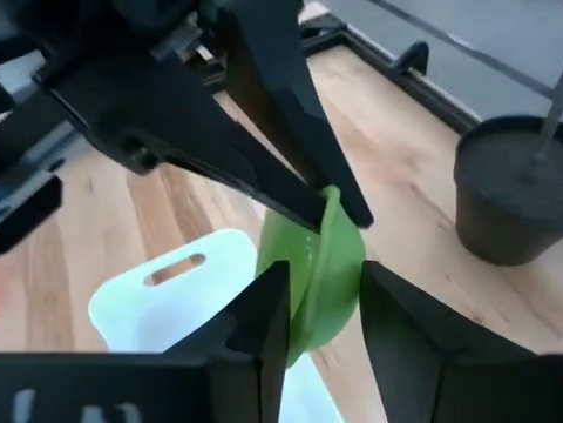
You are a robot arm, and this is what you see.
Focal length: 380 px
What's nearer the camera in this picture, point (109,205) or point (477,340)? Point (477,340)
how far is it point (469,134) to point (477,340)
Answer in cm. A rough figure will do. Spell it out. Thirty-two centimetres
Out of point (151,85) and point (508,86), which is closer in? Point (151,85)
